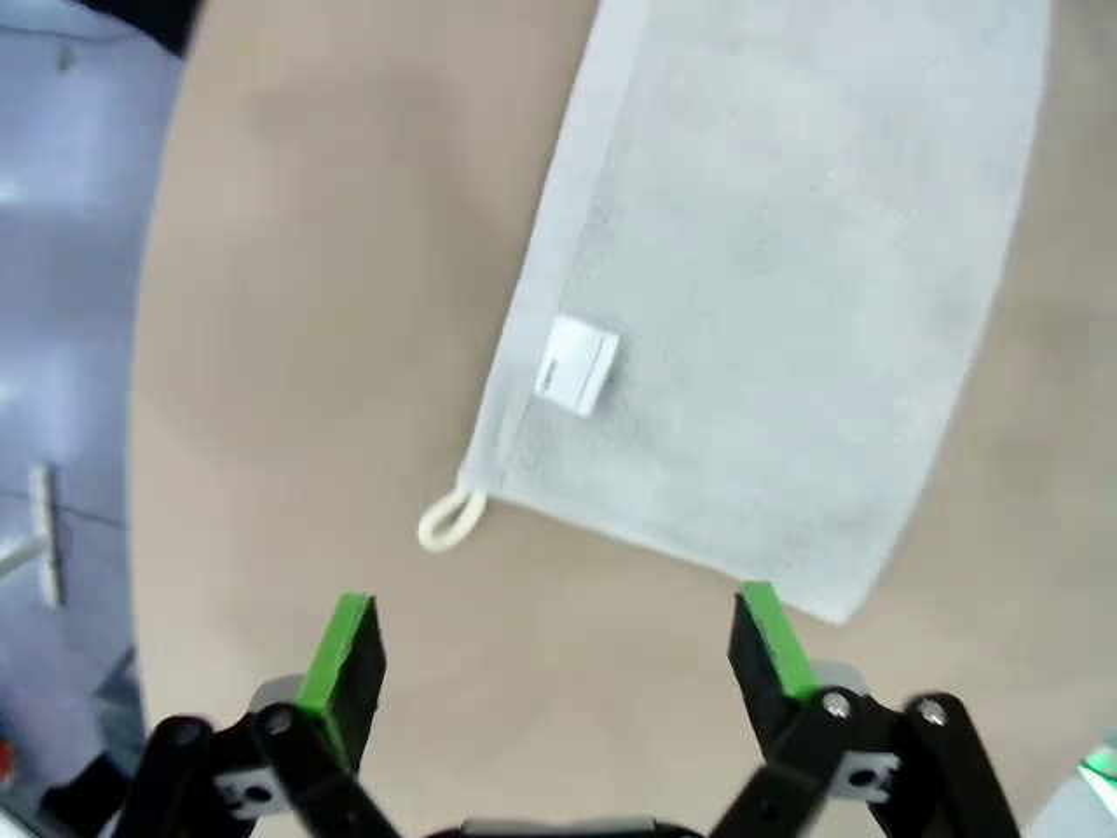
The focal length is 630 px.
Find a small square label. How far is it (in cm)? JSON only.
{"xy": [576, 367], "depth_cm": 23.5}
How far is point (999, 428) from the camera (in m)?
0.220
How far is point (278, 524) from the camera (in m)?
0.273
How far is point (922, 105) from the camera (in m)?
0.189
